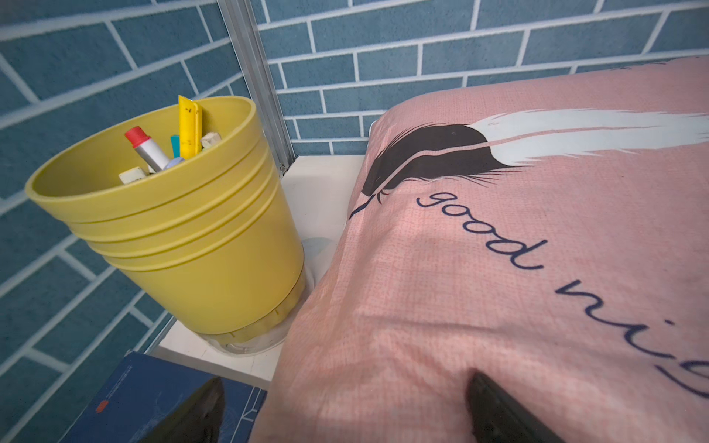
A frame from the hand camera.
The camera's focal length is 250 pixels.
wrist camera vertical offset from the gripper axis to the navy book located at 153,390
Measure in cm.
Should be 12.7 centimetres down.
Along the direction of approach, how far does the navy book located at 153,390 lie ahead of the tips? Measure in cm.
6.9 centimetres.
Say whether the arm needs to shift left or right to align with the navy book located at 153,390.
Left, as far as I can tell.
